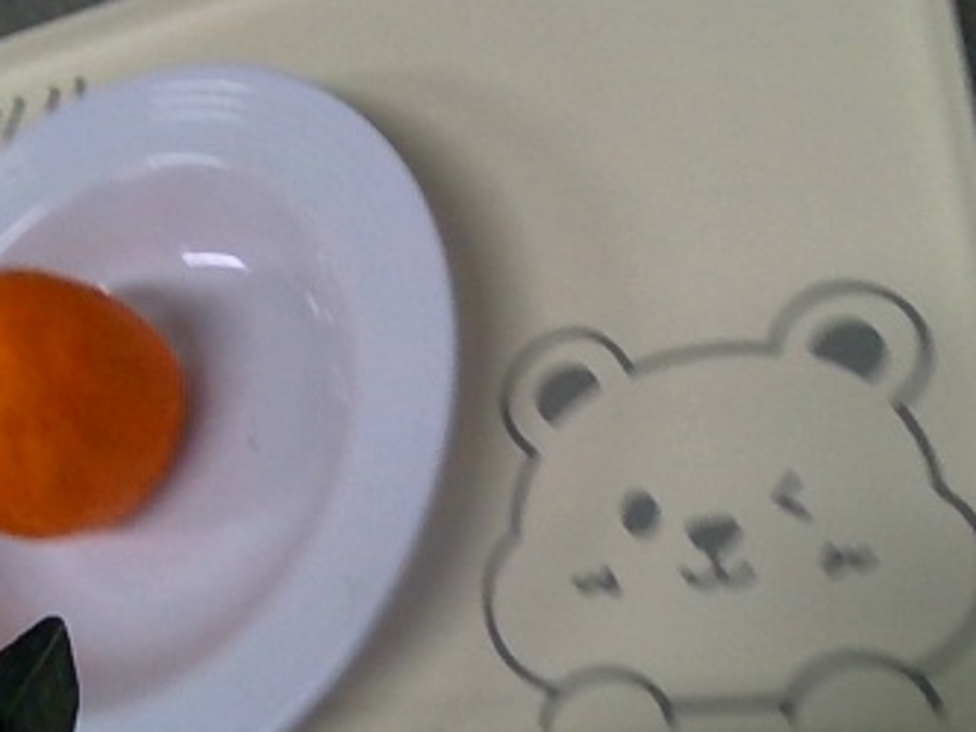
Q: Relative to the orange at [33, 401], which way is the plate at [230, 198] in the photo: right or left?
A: right
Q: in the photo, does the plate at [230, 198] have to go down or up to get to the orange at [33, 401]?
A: down
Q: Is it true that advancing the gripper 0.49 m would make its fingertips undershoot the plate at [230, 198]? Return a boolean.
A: false
